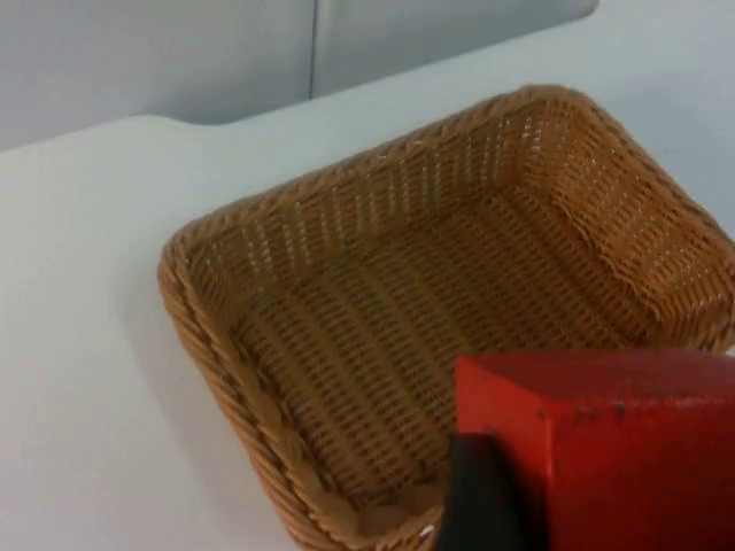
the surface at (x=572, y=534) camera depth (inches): 3.6
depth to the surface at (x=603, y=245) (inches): 17.8
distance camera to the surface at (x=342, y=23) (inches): 20.0
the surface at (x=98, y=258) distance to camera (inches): 16.5
